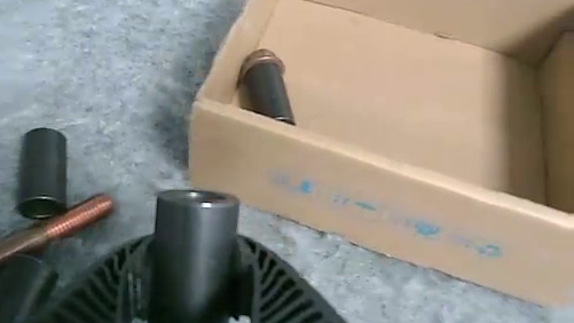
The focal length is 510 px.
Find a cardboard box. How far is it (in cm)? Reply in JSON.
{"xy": [368, 206], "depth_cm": 17.9}
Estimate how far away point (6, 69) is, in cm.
23.9
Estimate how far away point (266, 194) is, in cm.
19.6
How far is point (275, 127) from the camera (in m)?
0.169
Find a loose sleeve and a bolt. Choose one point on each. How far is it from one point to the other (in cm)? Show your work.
Loose sleeve: pixel (41, 174), depth ≈ 19.2 cm
Bolt: pixel (6, 251), depth ≈ 18.0 cm
Gap across the image ≈ 2.7 cm
Depth gap = 19.2 - 18.0 = 1.2 cm
Total distance = √(gap across the image² + depth gap²) = √(2.7² + 1.2²) = 3.0 cm
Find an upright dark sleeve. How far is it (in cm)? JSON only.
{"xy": [193, 265], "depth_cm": 11.3}
